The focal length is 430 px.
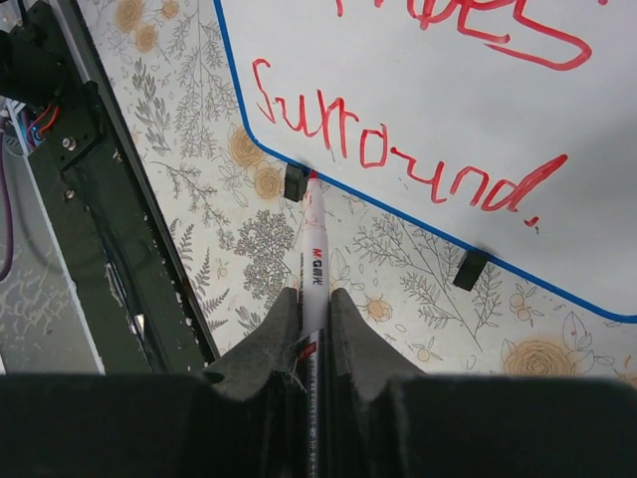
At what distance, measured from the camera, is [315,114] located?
11.37 inches

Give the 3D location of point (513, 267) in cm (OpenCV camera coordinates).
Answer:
(12.1, 1.8, 26.7)

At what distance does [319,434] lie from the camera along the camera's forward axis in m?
0.094

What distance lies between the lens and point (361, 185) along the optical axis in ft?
1.013

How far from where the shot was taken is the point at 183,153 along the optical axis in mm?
417

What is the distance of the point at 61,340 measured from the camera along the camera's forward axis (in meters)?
0.467

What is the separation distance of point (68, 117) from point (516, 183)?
460 mm

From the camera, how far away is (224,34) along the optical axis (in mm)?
290

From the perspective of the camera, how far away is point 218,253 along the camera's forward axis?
1.299 ft

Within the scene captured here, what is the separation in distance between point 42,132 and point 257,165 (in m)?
0.283

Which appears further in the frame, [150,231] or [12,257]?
[12,257]

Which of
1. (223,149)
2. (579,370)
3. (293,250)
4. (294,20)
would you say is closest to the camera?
(294,20)

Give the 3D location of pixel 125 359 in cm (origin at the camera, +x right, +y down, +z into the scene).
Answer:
(-19.4, 12.2, 42.9)

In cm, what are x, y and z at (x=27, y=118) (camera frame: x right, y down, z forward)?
(-34.7, -14.4, 50.9)

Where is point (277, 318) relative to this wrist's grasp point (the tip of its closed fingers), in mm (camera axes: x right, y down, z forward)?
(-9, 0, -39)

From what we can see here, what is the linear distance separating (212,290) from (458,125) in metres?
0.264

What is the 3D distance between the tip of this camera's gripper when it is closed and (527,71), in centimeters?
13.4

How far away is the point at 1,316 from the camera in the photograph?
50.8cm

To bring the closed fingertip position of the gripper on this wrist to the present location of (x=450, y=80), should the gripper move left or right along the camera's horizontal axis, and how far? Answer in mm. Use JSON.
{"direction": "right", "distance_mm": 65}

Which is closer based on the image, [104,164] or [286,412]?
[286,412]

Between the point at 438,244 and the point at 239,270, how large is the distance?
0.573ft

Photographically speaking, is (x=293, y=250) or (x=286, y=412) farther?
(x=293, y=250)

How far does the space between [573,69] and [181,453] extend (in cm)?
19.8

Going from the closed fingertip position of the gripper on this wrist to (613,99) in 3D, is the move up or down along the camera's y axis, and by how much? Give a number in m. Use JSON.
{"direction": "up", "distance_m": 0.076}

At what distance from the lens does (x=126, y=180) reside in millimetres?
442

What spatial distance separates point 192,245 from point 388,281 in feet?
0.625

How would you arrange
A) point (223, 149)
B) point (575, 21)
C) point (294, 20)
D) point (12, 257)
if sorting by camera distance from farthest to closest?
point (12, 257) → point (223, 149) → point (294, 20) → point (575, 21)
